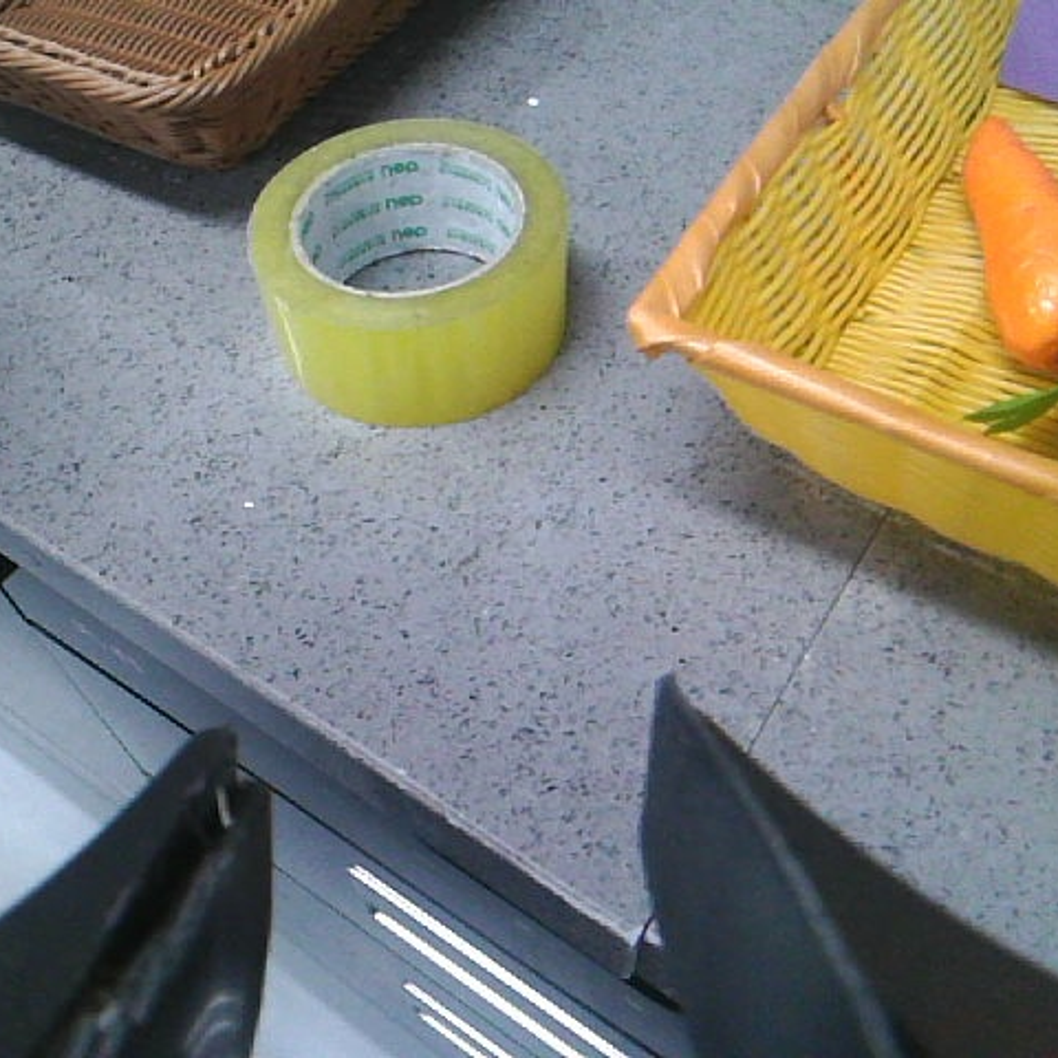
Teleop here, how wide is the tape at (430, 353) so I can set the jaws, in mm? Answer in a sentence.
The span of the tape at (430, 353) from edge to edge is 105mm.
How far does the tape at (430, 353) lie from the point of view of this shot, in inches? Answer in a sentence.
The depth of the tape at (430, 353) is 14.0in.
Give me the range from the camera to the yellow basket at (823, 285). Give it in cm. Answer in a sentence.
The range from the camera to the yellow basket at (823, 285) is 35.9cm.
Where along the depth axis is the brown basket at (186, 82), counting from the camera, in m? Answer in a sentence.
From the viewpoint of this photo, the brown basket at (186, 82) is 0.407m away.
